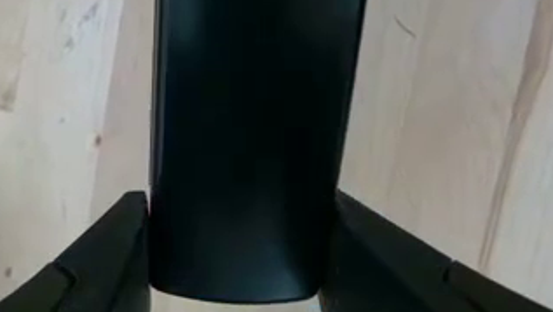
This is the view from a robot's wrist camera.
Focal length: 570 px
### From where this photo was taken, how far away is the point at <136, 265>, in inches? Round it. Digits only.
3

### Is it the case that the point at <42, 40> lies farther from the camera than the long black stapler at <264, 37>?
Yes

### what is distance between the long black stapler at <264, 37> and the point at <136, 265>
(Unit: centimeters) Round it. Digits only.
4

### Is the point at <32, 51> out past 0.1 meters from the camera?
Yes

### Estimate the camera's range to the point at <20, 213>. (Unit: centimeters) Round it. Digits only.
27

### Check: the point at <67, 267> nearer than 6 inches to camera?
Yes

